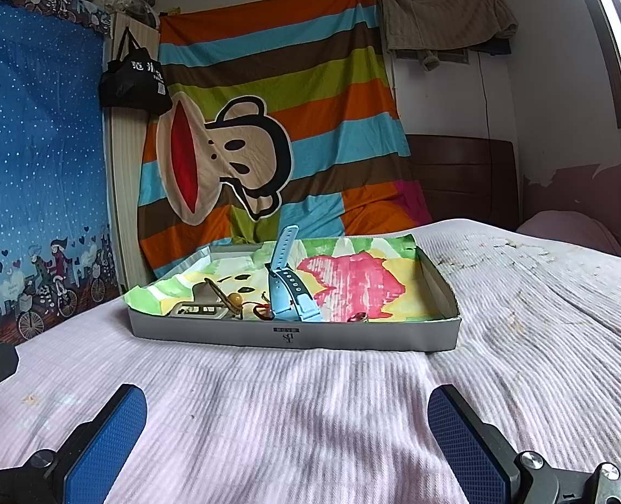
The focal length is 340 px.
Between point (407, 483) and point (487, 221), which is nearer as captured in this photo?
point (407, 483)

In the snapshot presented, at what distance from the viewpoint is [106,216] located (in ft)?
3.85

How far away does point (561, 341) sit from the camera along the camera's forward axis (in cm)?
22.3

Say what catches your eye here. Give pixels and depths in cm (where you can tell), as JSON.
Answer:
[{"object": "shallow grey box tray", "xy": [298, 337], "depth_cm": 29.8}, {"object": "light blue watch strap", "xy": [288, 285], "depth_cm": 31.6}, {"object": "pink ribbed bedspread", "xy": [527, 339], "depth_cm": 25.0}, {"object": "beige hair clip", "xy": [198, 312], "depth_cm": 33.3}, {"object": "small amber bead", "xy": [237, 299]}]

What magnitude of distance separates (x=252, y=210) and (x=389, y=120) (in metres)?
0.82

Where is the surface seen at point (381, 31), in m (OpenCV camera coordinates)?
(0.421, -1.267, 1.573)

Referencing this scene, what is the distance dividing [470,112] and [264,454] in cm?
192.0

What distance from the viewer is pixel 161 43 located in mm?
1482

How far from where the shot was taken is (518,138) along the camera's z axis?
61.10 inches

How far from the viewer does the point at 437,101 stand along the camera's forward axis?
5.348 ft

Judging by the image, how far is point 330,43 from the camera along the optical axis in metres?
1.60

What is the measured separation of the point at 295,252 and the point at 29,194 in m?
0.88

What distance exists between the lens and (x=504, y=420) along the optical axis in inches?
6.60

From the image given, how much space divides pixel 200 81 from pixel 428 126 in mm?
1238

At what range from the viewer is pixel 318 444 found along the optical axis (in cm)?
18.6

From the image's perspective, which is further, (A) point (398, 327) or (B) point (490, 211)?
(B) point (490, 211)

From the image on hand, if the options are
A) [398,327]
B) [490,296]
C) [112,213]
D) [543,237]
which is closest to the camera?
[398,327]

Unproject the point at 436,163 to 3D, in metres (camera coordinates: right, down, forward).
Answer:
(0.668, -0.476, 1.642)
